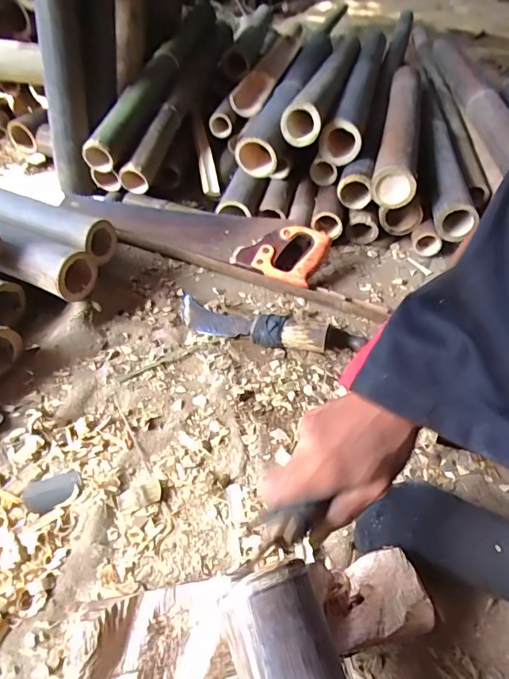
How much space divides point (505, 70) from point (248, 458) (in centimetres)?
175.7

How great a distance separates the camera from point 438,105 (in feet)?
3.311

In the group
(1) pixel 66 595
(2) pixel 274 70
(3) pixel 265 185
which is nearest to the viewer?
(1) pixel 66 595

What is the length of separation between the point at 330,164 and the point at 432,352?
61.5 cm

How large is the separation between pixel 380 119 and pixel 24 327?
0.772 meters

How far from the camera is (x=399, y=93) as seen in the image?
3.037 feet

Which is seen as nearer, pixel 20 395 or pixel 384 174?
pixel 20 395

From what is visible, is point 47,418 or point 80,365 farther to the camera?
point 80,365

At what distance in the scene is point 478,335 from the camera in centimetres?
30.8

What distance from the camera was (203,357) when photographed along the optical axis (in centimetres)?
64.1

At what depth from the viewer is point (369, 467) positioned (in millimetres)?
337

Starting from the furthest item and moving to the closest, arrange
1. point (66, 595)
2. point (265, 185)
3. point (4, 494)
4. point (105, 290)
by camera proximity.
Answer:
point (265, 185), point (105, 290), point (4, 494), point (66, 595)

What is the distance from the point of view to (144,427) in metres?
0.558

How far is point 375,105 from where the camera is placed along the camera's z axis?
0.935 m

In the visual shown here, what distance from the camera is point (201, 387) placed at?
607 mm

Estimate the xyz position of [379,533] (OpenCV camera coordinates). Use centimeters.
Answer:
(12.8, 19.9, 45.6)

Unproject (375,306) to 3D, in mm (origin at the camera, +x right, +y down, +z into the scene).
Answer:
(200, -54, 734)

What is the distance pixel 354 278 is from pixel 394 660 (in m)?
0.552

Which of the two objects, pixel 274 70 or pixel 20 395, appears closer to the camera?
pixel 20 395

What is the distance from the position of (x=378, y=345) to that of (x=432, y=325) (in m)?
0.043

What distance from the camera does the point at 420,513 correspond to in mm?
474

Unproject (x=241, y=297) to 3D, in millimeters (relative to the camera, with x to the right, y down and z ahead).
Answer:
(-22, -71, 748)

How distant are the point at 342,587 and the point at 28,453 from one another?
376 millimetres
